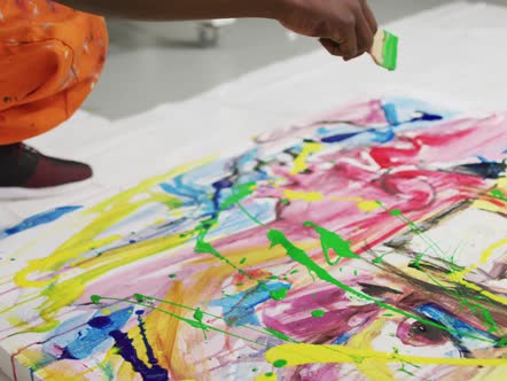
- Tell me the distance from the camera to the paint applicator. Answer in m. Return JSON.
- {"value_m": 1.46}
